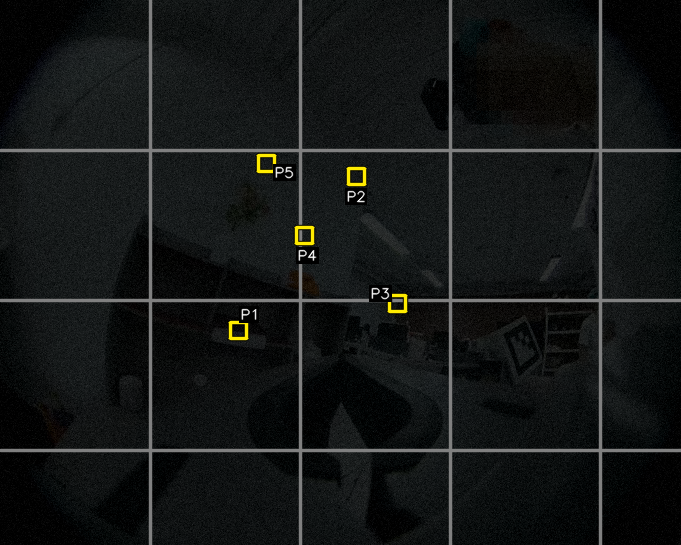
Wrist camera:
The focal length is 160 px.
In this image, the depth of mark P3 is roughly 537 cm.
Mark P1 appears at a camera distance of 39 cm.
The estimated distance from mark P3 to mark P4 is 520 cm.
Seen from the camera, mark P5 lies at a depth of 69 cm.
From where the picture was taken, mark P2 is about 117 cm away.
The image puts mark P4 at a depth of 81 cm.
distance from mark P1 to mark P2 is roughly 128 cm
